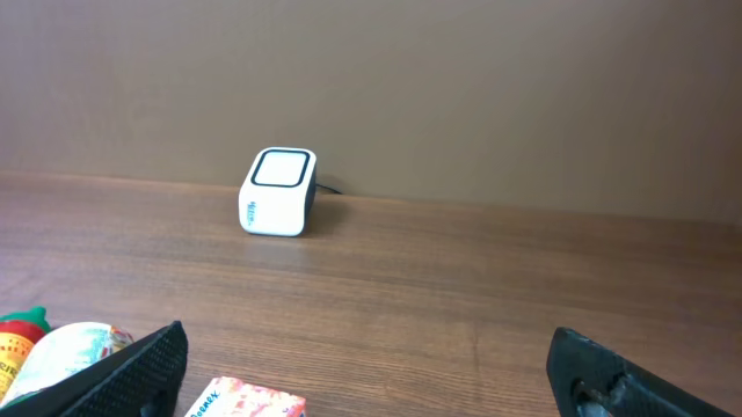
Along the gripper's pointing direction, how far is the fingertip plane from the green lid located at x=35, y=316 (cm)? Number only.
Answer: 17.0
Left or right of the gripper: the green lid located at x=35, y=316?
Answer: left
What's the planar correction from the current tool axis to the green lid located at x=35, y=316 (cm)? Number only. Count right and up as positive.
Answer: -27.7, -14.0
